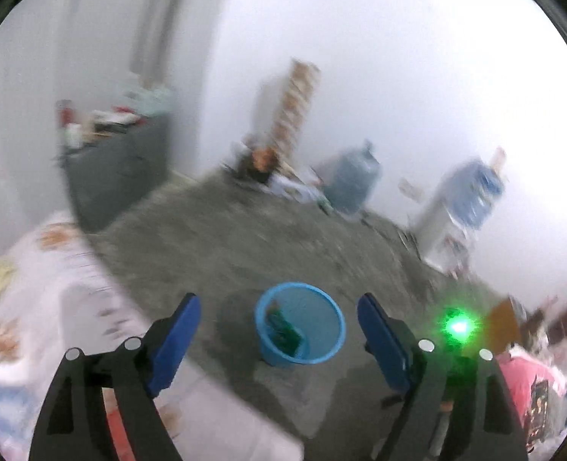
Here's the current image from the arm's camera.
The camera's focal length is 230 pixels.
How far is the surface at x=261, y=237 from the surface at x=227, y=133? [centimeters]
75.6 centimeters
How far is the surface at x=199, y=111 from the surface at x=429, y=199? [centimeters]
155.8 centimeters
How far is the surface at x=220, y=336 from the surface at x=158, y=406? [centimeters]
56.1 centimeters
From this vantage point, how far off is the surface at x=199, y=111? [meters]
1.051 meters
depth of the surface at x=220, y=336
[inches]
27.9 inches
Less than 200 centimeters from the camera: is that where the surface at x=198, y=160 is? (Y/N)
Y
